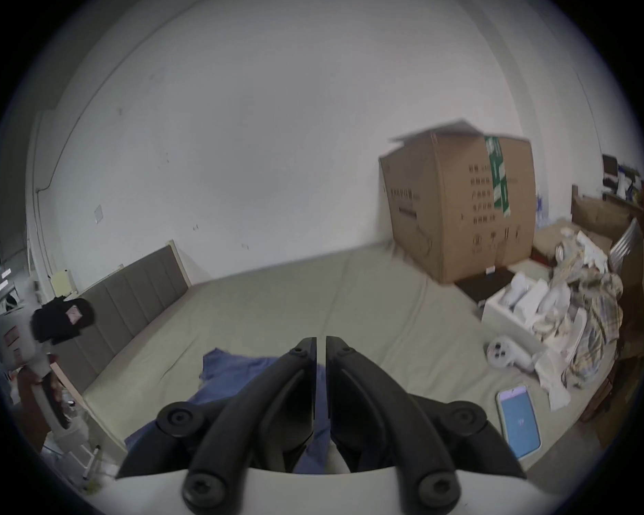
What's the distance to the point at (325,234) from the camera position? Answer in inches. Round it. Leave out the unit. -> 46
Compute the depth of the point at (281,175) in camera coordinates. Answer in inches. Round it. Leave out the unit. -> 42
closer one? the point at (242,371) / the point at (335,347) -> point at (335,347)
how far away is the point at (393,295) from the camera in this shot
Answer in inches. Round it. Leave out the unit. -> 24
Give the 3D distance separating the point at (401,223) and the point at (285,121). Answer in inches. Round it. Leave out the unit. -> 34
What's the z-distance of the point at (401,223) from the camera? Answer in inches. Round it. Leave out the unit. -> 36
